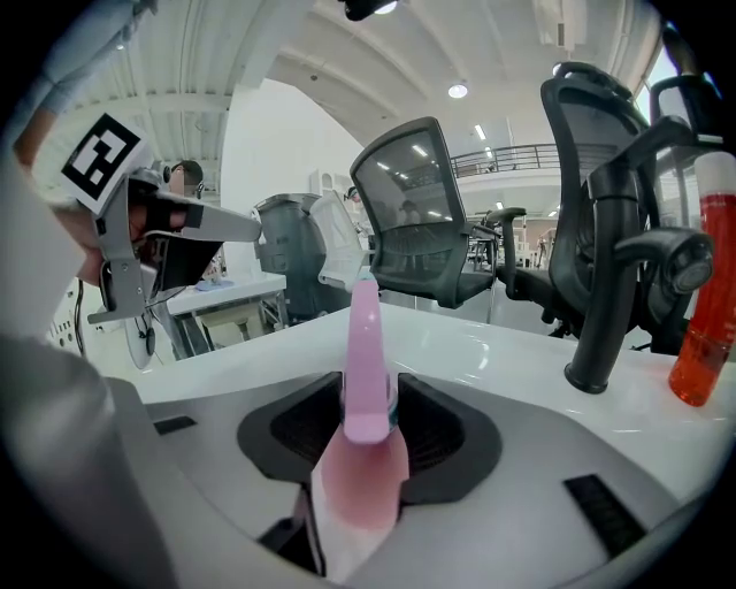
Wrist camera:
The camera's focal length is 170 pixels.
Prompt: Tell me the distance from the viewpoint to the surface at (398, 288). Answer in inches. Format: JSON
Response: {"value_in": 27.3}

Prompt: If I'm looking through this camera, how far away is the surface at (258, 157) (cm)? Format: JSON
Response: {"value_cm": 122.7}

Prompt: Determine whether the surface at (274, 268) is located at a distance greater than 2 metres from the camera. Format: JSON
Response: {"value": false}

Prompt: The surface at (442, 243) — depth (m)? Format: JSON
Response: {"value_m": 0.563}

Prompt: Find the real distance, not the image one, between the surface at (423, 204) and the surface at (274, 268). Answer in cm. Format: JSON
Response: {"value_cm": 113.3}

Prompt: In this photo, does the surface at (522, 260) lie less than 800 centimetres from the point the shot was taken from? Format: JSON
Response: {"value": true}

